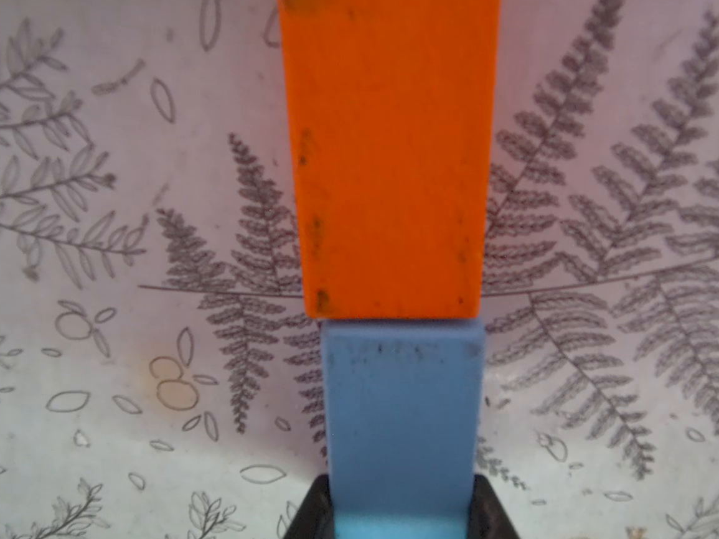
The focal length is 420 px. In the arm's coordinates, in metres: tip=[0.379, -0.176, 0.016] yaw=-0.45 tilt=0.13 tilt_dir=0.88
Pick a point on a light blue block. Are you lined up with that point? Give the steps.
Light blue block: pixel (400, 417)
Going straight down, the gripper lands at: (404, 490)
Offset right in the image ≈ 0.000 m
Offset up in the image ≈ 0.028 m
Image right, in the arm's axes = (cos(yaw), sin(yaw)) = (cos(-0.45), sin(-0.45)) = (0.900, -0.435)
Image up, in the arm's axes = (-sin(yaw), cos(yaw)) = (0.435, 0.900)
Move = offset right × image right + offset up × image up = 0.000 × (0.900, -0.435) + 0.028 × (0.435, 0.900) = (0.012, 0.025) m
Target = tip + move = (0.379, -0.176) + (0.012, 0.025) = (0.391, -0.151) m
Length of the move = √(0.012² + 0.025²) = 0.028 m
Lined up (within 0.02 m)? 0.028 ≥ 0.02, so no
